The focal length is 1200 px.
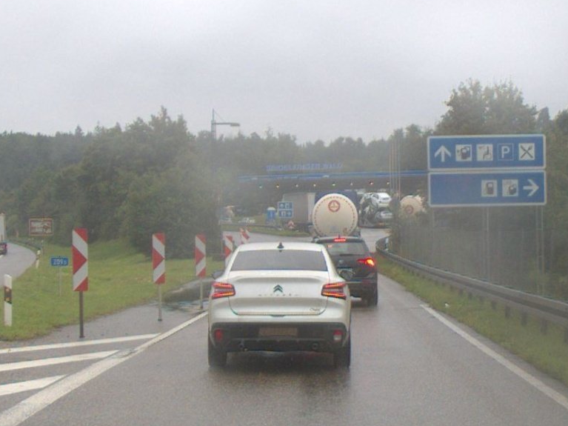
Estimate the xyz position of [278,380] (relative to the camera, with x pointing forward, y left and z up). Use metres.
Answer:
(13.55, 0.06, -1.81)

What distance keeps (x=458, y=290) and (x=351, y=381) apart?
19276mm

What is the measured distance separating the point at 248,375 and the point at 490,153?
33.1 m

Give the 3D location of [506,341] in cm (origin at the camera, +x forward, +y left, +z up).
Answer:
(1910, -357, -196)

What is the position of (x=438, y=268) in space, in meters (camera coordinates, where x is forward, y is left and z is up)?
(37.16, -4.81, -1.65)

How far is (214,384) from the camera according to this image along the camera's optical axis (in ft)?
44.7

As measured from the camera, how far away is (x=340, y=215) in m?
54.3

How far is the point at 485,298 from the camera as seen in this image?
89.1 feet

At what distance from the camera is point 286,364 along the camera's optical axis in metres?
13.7

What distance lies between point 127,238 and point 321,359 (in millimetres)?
7325

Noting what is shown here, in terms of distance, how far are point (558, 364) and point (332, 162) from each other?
40537 millimetres

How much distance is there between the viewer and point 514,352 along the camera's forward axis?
55.7 feet

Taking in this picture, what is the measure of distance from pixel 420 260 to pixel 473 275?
1443 centimetres

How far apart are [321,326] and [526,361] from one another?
351cm

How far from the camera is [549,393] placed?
40.7ft

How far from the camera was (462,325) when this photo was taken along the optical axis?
876 inches

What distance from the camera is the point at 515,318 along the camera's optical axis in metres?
23.1

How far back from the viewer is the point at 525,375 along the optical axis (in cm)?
1399
